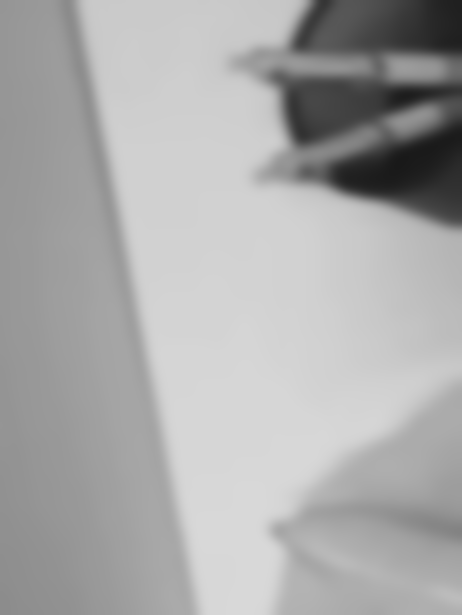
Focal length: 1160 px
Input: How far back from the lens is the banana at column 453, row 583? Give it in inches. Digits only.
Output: 16.4
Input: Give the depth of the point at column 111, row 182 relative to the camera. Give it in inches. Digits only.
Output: 22.6
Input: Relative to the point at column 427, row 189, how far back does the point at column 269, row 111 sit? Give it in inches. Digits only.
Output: 5.7
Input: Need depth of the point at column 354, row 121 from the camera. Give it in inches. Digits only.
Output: 16.2
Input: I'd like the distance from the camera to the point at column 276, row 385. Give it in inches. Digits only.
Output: 20.5
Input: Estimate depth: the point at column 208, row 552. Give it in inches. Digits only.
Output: 21.2
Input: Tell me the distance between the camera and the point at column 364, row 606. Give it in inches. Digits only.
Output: 18.1
